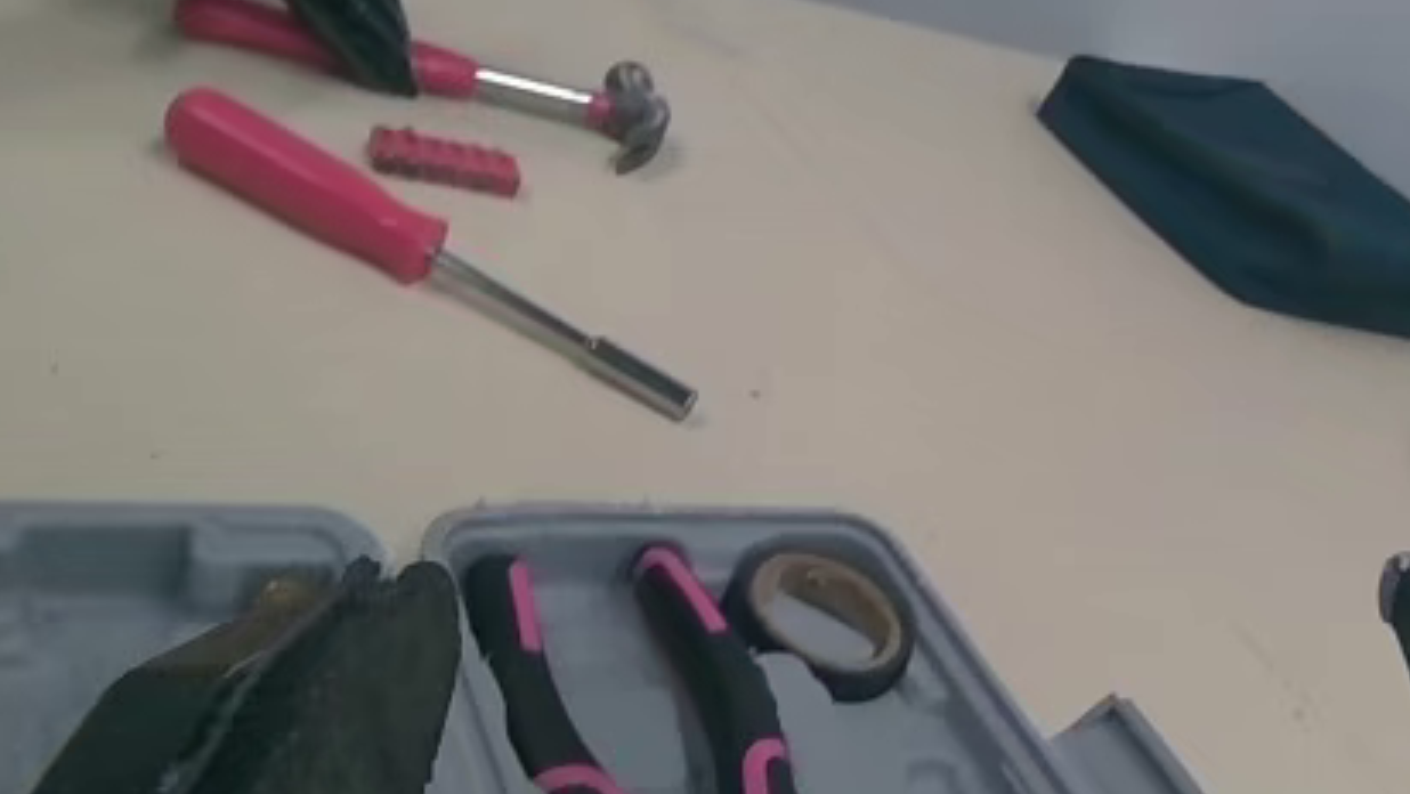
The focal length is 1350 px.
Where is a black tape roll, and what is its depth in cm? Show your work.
Location: (823, 576)
Opposite edges: (744, 561), (909, 665)
Size in pixels = sqrt((909 - 744)^2 + (665 - 561)^2) = 195 px
Physical size ≈ 4.5 cm
Distance from the camera = focal length * physical size / size in pixels = 1350 * 4.5 / 195 = 31.2 cm
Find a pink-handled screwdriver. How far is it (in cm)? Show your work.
Location: (224, 142)
Opposite edges: (169, 111), (696, 395)
Size in pixels = sqrt((696 - 169)^2 + (395 - 111)^2) = 599 px
Physical size ≈ 17.0 cm
Distance from the camera = focal length * physical size / size in pixels = 1350 * 17.0 / 599 = 38.3 cm
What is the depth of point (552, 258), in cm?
42.9
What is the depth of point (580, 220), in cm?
45.6
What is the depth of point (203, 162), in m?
0.380
